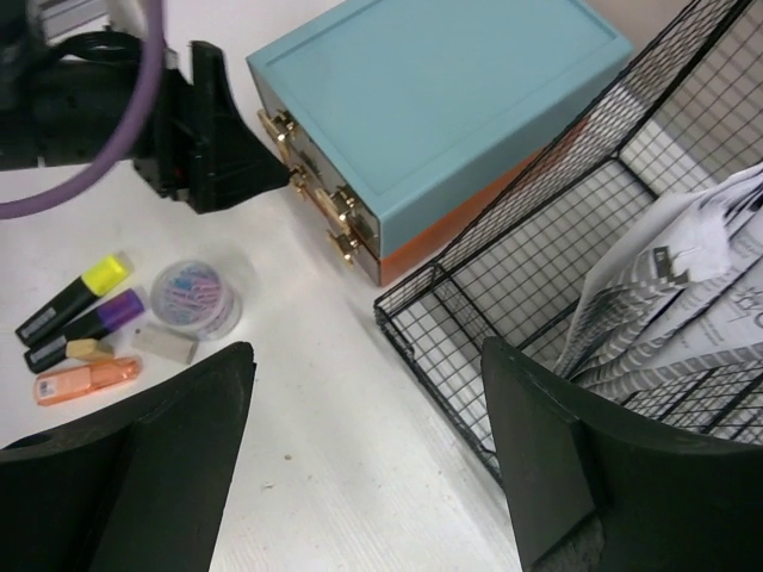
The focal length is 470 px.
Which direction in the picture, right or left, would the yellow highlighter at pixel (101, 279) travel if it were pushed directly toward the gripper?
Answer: Right.
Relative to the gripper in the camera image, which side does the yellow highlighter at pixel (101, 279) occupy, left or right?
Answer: Left.
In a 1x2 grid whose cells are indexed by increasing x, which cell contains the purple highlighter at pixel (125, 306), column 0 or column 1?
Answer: Column 0.
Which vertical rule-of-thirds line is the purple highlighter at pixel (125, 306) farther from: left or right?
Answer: Right.
